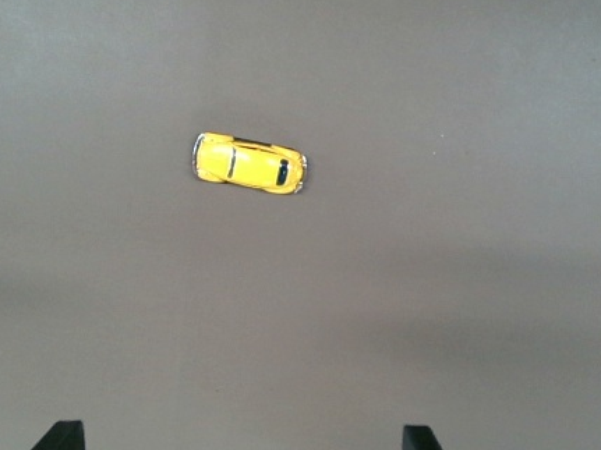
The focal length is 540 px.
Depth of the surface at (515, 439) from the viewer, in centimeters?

61.4 cm or so.

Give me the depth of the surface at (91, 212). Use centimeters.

Somewhere near 55.7 cm.

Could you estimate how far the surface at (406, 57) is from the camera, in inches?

I'd estimate 21.2 in.

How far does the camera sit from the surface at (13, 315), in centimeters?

57.5 cm from the camera.

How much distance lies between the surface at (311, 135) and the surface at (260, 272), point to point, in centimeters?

I'd say 15.3 cm.

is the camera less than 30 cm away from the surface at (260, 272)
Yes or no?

No

